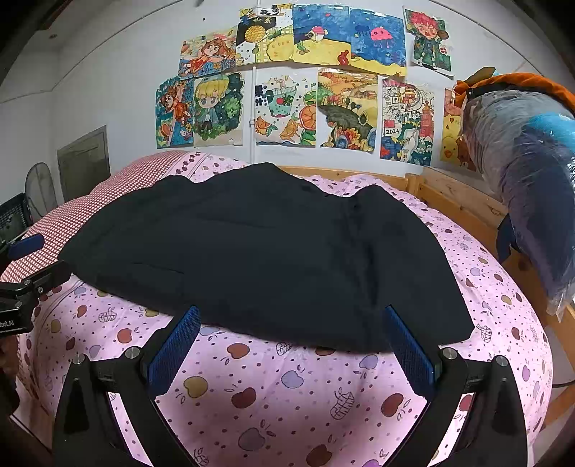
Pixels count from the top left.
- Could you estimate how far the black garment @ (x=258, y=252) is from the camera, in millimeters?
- About 182 millimeters from the camera.
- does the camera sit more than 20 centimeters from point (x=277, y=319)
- No
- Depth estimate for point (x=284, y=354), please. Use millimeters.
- 171 millimeters from the camera.
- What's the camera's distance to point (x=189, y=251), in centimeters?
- About 17.7 centimeters from the camera.
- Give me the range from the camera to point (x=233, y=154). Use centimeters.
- That's 92.9 centimeters.
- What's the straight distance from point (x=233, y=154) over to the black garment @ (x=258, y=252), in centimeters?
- Roughly 88.2 centimeters.
